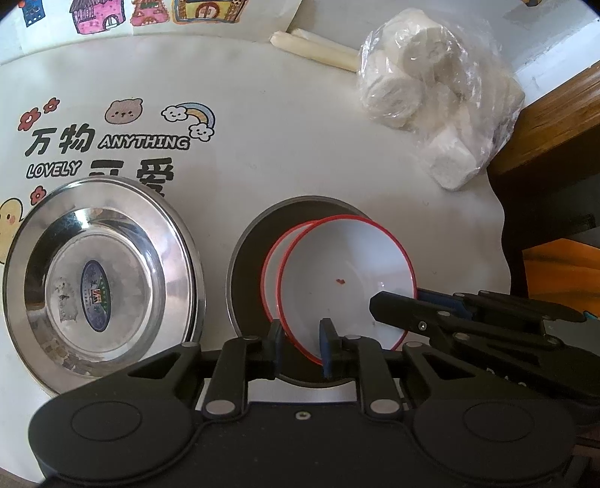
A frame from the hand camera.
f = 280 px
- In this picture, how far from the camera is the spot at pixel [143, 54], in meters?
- 0.216 meters from the camera.
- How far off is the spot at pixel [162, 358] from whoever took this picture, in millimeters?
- 83 millimeters.
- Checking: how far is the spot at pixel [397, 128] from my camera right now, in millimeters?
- Depth: 308 millimeters.
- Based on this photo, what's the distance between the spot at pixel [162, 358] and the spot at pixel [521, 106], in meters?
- Roughly 0.423 meters.
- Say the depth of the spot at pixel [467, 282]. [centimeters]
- Roughly 30.2 centimeters from the viewpoint.
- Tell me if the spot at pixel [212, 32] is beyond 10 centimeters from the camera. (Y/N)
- Y
